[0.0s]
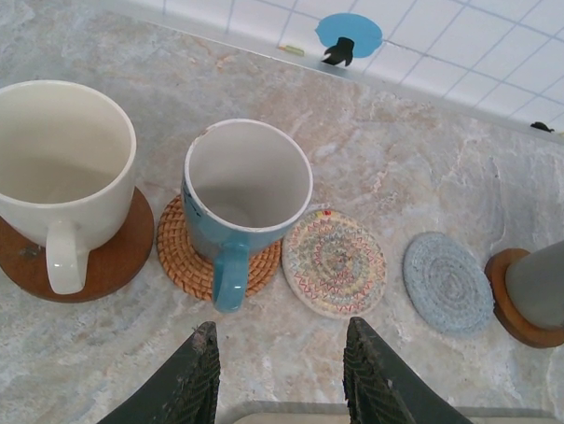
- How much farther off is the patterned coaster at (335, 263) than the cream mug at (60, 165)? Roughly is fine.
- The gap is 9 centimeters.
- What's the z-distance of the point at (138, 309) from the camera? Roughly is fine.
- Its depth is about 27 centimeters.
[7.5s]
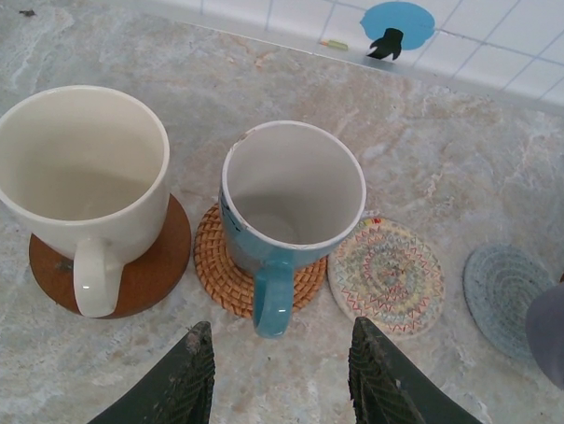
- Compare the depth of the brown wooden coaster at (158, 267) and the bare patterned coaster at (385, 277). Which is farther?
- The bare patterned coaster.
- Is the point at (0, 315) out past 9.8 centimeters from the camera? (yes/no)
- yes
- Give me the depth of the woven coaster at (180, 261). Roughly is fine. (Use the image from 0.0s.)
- About 29 centimeters.
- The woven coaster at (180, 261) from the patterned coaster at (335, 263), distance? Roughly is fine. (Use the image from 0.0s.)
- About 14 centimeters.
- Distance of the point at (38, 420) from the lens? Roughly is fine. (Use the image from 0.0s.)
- About 22 centimeters from the camera.
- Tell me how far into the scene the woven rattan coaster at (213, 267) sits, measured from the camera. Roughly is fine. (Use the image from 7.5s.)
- The depth is 28 centimeters.
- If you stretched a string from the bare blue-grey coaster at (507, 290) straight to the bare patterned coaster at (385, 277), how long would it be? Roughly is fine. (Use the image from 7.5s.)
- About 12 centimeters.
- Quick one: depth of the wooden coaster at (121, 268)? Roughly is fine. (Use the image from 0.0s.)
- Approximately 27 centimeters.
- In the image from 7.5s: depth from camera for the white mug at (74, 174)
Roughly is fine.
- The depth is 23 centimeters.
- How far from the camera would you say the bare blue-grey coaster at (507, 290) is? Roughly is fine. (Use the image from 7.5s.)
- Depth: 33 centimeters.
